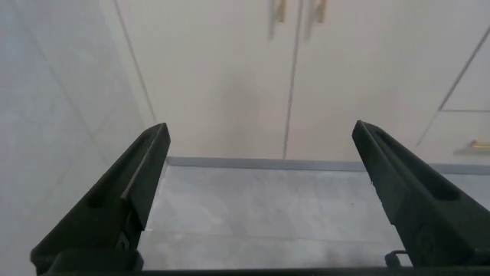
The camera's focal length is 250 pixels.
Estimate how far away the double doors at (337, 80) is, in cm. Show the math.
Real size ≈ 78.5 cm
Endpoints: (143, 80), (453, 80)
Apparent size = 453 - 143 = 310 px
Depth = focal length · real size / apparent size = 250 · 78.5 / 310 = 63.3 cm
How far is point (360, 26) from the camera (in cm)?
53.7
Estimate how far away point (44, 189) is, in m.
0.425
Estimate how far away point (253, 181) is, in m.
0.906
